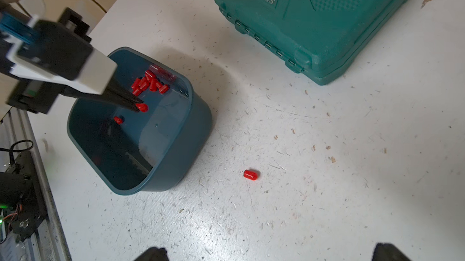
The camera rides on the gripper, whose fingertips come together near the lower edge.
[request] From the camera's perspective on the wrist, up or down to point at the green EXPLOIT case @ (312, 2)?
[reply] Head up to aim at the green EXPLOIT case.
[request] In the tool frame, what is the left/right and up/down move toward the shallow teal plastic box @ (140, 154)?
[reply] Shift 21.2 cm to the left and 9.5 cm down.
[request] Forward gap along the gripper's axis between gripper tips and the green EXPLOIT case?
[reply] Around 23.8 cm to go.
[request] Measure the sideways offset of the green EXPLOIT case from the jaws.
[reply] Maybe 5.5 cm to the right.
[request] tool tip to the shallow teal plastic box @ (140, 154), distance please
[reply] roughly 33.9 cm
